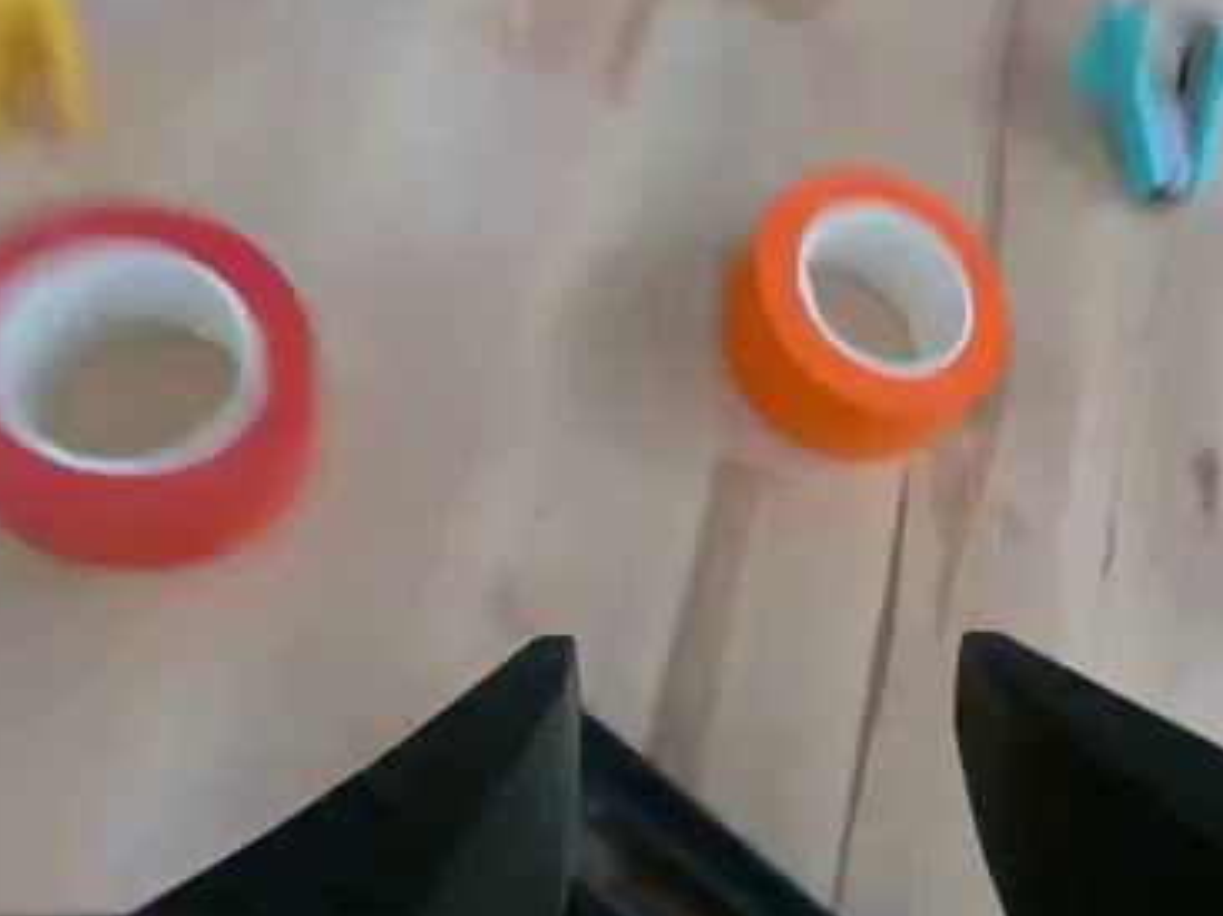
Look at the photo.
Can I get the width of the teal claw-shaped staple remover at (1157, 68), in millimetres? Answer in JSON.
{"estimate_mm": 46}
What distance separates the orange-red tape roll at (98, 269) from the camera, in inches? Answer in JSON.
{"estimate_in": 7.5}
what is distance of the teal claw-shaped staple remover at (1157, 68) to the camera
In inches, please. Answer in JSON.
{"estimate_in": 12.0}
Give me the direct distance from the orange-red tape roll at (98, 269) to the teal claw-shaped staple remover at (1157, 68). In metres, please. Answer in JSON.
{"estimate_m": 0.274}
